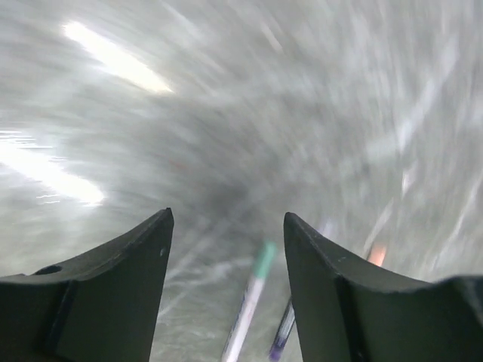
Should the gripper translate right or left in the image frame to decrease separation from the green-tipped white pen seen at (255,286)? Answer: right
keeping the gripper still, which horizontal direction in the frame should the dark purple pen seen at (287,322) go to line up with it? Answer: left
